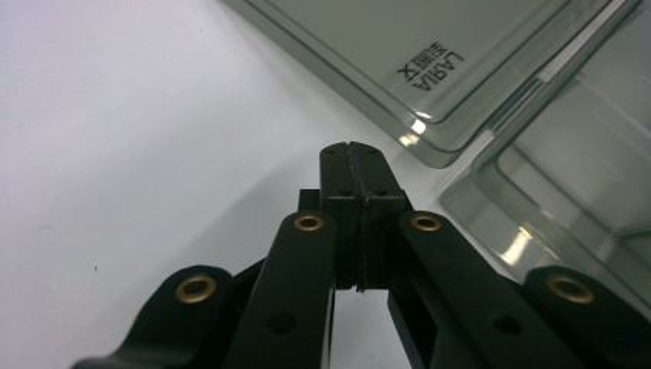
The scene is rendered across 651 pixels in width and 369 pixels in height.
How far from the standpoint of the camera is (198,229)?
118 mm

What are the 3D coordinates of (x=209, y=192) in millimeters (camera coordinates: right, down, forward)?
(-42, 3, 123)

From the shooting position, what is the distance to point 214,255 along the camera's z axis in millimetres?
116

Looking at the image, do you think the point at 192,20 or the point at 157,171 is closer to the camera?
the point at 157,171

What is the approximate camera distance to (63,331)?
0.103 metres

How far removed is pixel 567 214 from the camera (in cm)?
13.7

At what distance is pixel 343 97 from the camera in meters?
0.143

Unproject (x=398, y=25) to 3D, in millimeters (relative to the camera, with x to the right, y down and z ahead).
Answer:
(36, -76, 159)

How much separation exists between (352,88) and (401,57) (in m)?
0.034

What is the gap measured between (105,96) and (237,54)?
0.180ft

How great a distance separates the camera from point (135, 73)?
0.443 feet

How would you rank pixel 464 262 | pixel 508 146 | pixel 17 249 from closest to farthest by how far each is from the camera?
1. pixel 464 262
2. pixel 17 249
3. pixel 508 146

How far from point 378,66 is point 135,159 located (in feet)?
0.350

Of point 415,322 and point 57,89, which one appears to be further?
point 57,89

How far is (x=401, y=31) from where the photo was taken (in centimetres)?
15.8

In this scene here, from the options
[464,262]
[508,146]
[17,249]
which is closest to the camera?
[464,262]

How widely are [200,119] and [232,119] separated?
1.3cm

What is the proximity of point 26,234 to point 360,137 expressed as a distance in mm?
124

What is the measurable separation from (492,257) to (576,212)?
0.045m

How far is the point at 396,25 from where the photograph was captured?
0.159 meters

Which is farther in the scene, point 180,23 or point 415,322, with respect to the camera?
point 180,23

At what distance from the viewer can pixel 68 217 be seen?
0.114 m

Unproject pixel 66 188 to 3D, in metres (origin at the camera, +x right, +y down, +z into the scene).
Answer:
(-0.091, 0.002, 0.117)
